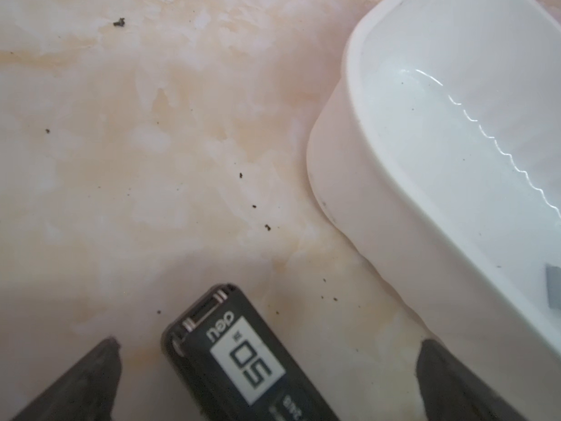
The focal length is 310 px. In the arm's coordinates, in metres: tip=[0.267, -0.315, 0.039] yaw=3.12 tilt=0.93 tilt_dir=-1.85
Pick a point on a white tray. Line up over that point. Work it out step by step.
White tray: at (490, 161)
Going straight down, the gripper lands at: (258, 358)
Offset right in the image ≈ 0.168 m
Offset up in the image ≈ 0.103 m
Image right, in the arm's axes = (cos(yaw), sin(yaw)) = (cos(3.12), sin(3.12)) = (-1.000, 0.022)
Image up, in the arm's axes = (-sin(yaw), cos(yaw)) = (-0.022, -1.000)
Move = offset right · image right + offset up · image up = 0.168 · (-1.000, 0.022) + 0.103 · (-0.022, -1.000) = (-0.170, -0.099) m
Goal = tip + move = (0.267, -0.315) + (-0.170, -0.099) = (0.097, -0.414) m
Length of the move = √((-0.170)² + (-0.099)²) = 0.197 m
Lined up to begin with (within 0.02 m)? 0.197 ≥ 0.02, so no
